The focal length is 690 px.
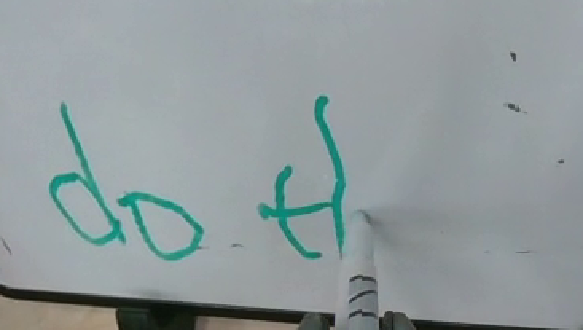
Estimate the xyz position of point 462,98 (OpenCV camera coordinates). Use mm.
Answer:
(44, -17, 173)

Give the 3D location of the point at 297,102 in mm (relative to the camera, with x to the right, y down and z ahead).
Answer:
(2, -17, 191)

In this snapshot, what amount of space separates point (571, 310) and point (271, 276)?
9.6cm

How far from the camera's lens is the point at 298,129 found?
195 mm

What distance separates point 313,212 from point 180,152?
4.3cm

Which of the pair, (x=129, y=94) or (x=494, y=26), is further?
(x=129, y=94)

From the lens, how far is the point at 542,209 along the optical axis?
0.182m

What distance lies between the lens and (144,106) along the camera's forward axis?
209 mm

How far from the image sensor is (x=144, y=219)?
0.770 ft

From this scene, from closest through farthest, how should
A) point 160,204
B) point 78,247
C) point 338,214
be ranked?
1. point 338,214
2. point 160,204
3. point 78,247

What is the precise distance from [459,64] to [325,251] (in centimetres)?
7.6

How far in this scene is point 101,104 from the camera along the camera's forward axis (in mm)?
215

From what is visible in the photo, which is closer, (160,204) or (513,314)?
(513,314)

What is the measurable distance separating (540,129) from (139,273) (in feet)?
0.488

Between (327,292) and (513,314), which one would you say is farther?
(327,292)

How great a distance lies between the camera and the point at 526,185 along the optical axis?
0.180 m

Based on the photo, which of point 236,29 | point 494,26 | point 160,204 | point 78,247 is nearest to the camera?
point 494,26

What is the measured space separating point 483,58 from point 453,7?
0.014 metres

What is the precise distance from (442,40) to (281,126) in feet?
0.173

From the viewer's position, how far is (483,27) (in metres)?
0.162

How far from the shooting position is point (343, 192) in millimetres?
202

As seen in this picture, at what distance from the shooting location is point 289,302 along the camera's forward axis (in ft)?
0.765

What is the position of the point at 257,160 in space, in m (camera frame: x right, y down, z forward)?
(-0.009, -0.001, 0.206)
